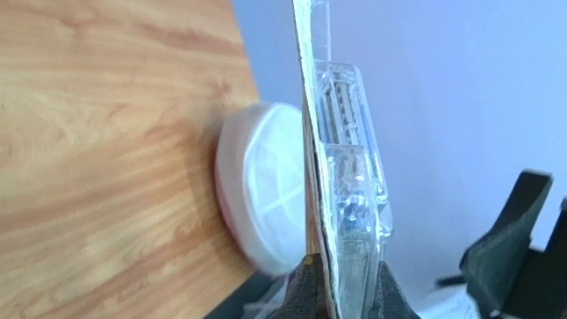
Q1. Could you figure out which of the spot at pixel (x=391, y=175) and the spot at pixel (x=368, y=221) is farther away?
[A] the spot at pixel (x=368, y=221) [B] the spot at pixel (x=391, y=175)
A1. B

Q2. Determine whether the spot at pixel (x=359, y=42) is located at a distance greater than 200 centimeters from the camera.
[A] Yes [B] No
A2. B

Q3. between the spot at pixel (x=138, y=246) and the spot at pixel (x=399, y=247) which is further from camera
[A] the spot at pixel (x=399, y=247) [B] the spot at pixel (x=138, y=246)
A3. A

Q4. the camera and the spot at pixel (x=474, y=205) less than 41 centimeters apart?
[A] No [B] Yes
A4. A

